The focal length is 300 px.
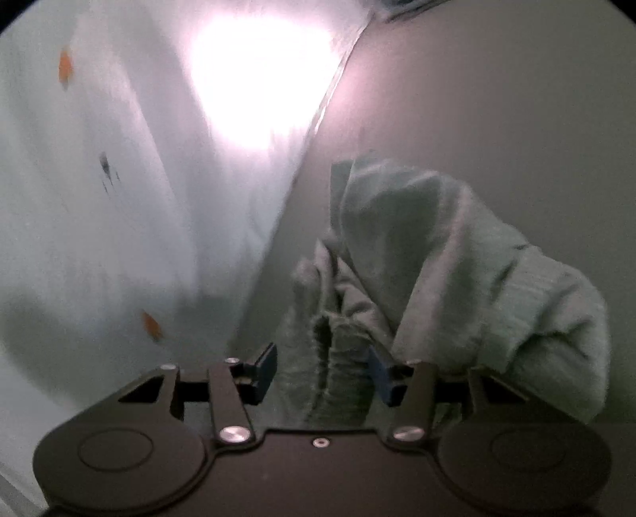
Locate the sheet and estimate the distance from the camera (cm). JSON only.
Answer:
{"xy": [119, 199], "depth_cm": 35.0}

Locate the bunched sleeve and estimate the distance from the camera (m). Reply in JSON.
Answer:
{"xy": [457, 278], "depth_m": 0.113}

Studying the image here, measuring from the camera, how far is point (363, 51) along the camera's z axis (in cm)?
32.5

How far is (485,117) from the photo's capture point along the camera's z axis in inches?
6.21

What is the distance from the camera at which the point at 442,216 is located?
0.131 meters

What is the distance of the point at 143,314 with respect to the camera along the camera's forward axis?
0.452 m

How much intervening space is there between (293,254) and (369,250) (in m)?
0.226

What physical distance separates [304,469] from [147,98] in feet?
1.470

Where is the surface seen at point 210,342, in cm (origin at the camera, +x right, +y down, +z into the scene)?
(-22.3, 12.7, 54.3)

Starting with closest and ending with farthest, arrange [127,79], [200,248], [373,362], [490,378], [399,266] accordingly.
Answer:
1. [490,378]
2. [373,362]
3. [399,266]
4. [127,79]
5. [200,248]

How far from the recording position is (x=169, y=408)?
0.063m

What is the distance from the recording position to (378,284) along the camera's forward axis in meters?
0.156

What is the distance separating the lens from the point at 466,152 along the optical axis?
0.560 ft

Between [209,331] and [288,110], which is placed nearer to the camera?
[288,110]

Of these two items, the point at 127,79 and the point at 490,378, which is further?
the point at 127,79

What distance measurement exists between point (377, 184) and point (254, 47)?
34.1cm

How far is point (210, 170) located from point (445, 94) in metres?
0.331

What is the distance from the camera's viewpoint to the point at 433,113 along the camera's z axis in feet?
0.663

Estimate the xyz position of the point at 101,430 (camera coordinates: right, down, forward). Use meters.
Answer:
(-0.051, 0.035, 0.047)
